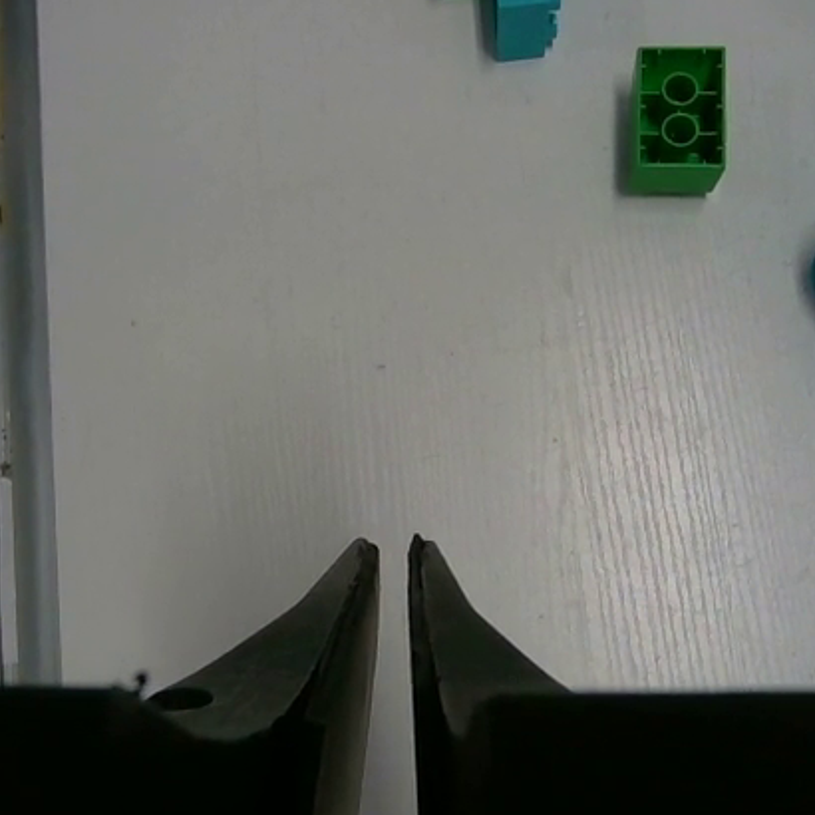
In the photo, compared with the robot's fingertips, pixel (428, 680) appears lower.
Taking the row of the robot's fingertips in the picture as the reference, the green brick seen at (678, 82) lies above it.
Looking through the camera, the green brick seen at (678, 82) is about 29 cm away.
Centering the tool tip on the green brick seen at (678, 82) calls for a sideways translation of 10 cm to the right.
